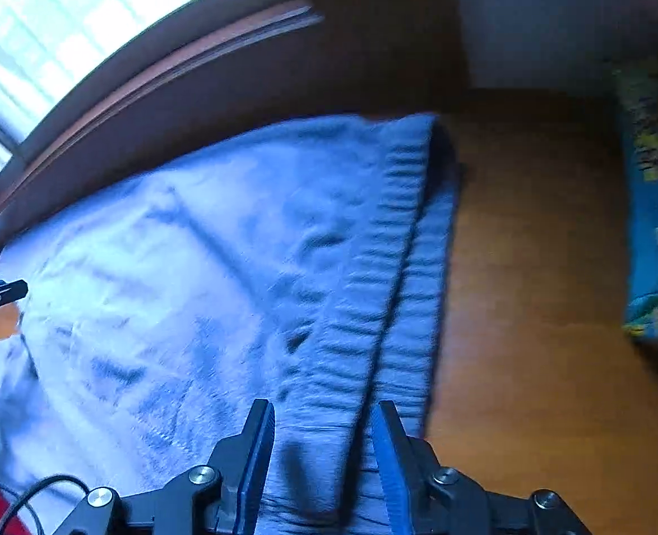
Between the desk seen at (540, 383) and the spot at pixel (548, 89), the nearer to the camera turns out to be the desk seen at (540, 383).
